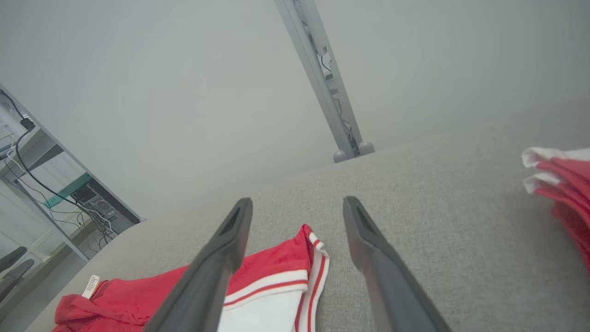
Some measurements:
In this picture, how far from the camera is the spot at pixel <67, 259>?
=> 175.5 cm
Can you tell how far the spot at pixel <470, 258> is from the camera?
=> 16.1 cm
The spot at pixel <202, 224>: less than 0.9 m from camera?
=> yep
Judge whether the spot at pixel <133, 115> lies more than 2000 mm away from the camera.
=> nope
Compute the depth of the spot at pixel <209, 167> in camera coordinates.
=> 79.2 cm
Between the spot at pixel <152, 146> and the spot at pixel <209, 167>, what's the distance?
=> 21.0 cm
